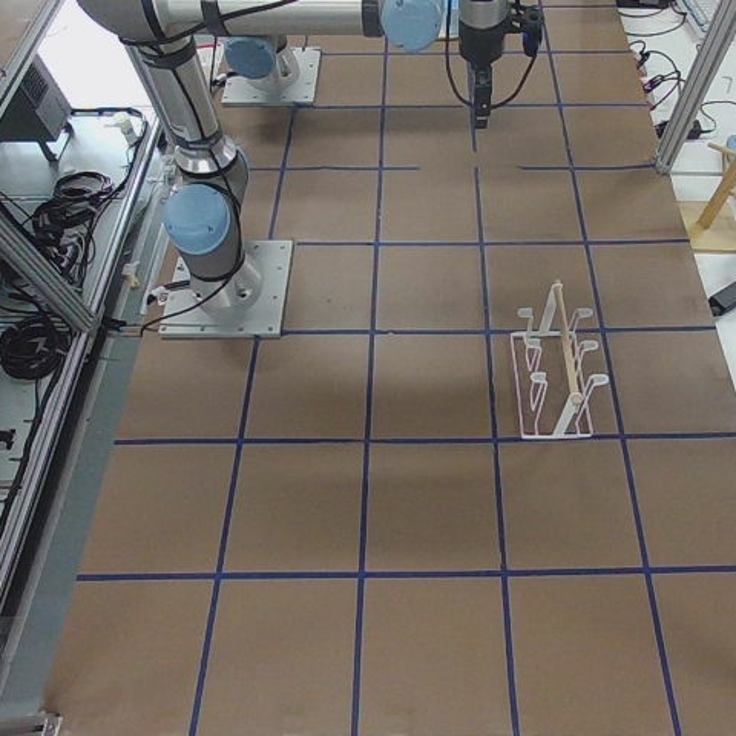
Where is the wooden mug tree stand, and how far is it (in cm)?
(718, 223), 140.3 cm
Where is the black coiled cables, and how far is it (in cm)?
(29, 350), 199.0 cm
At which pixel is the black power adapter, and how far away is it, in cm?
(730, 296), 128.4 cm
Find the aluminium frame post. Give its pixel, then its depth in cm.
(709, 63), 115.4 cm
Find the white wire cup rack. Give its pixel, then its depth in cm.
(554, 388), 111.2 cm
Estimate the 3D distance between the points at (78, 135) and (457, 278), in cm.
213.9
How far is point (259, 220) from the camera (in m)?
1.34
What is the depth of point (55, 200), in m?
2.25
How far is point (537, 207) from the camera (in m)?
1.35
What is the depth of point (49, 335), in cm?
193.0
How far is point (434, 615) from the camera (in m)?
0.91
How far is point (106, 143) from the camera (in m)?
2.44
